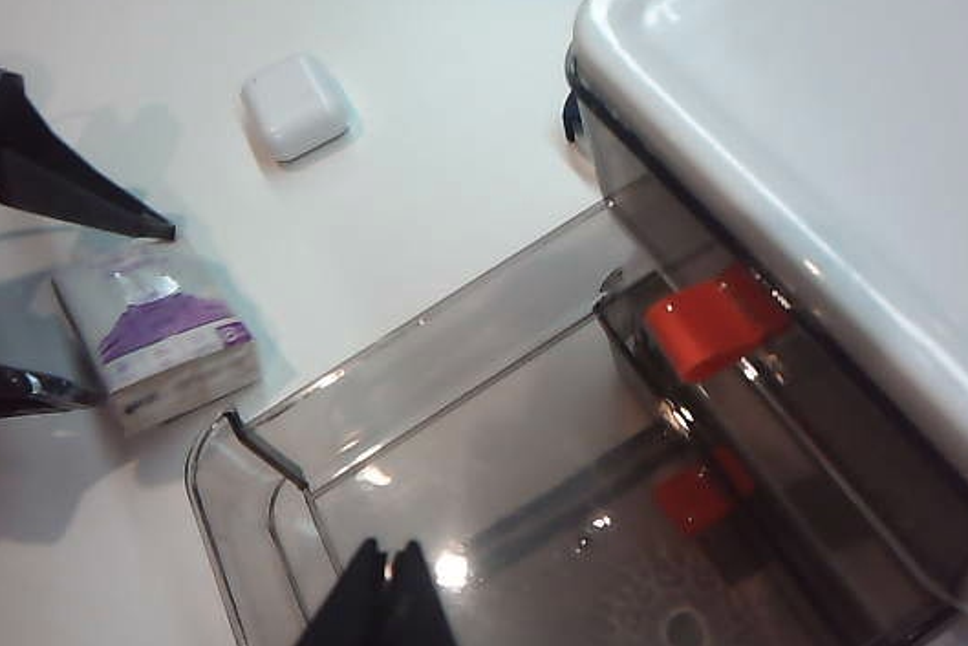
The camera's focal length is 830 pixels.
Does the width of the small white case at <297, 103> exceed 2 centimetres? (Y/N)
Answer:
Y
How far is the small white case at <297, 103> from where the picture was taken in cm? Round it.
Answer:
39 centimetres
